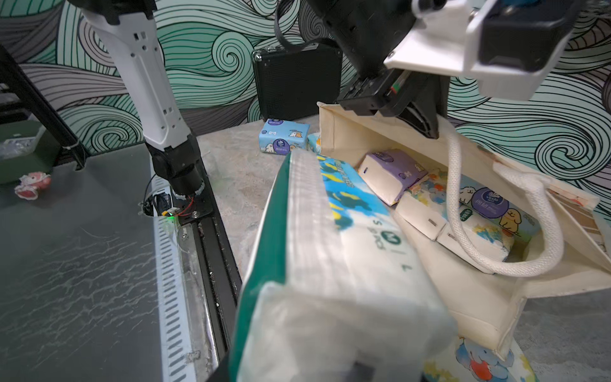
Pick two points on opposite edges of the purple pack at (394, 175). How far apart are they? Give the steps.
Real size: about 7.7 cm
Edge pixels: (372, 152), (407, 188)
Size in the image = sqrt((407 - 372)^2 + (188 - 152)^2) = 50 px
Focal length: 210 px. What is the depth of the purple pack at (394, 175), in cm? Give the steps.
Depth = focal length * real size / size in the image = 210 * 7.7 / 50 = 32.3 cm
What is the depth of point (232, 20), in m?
0.633
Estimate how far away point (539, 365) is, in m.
0.312
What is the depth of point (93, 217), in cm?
47.2
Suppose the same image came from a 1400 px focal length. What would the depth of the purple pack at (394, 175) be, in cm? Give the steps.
Depth = focal length * real size / size in the image = 1400 * 7.7 / 50 = 215.6 cm
